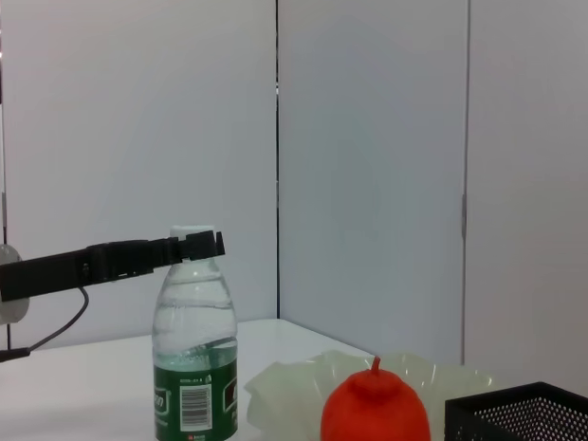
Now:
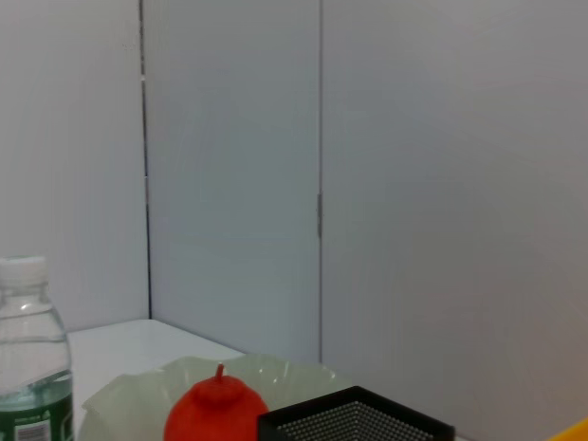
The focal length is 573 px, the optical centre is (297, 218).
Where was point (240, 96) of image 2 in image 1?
[378, 98]
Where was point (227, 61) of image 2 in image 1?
[365, 64]
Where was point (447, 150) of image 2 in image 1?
out of view
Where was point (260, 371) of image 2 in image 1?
[406, 372]
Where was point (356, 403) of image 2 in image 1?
[539, 399]
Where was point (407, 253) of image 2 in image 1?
[567, 255]
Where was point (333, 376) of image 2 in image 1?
[490, 380]
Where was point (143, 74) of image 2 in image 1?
[277, 82]
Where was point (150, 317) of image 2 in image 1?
[278, 317]
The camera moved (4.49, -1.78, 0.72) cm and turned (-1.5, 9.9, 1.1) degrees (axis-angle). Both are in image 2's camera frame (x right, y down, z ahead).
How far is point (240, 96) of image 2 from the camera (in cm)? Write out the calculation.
In image 1: (378, 98)
Lens distortion: small
Corrected for the turn = (378, 98) rotated by (1.5, -9.9, -1.1) degrees = (276, 83)
Disparity in x = 276 - 240 = 36 px
Pixels from centre = 276 - 297 = -21 px
Depth = (focal length · move right - pixels from centre · move ahead) / disparity = (573 · 4.49 - (-21) · 0.72) / 36 = (2572.77 - (-15.12)) / 36 = 2587.89 / 36 = 71.9 cm
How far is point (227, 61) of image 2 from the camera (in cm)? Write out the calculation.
In image 1: (365, 64)
Lens distortion: small
Corrected for the turn = (365, 64) rotated by (1.5, -9.9, -1.1) degrees = (263, 48)
Disparity in x = 263 - 227 = 36 px
Pixels from centre = 263 - 297 = -34 px
Depth = (focal length · move right - pixels from centre · move ahead) / disparity = (573 · 4.49 - (-34) · 0.72) / 36 = (2572.77 - (-24.48)) / 36 = 2597.25 / 36 = 72.1 cm
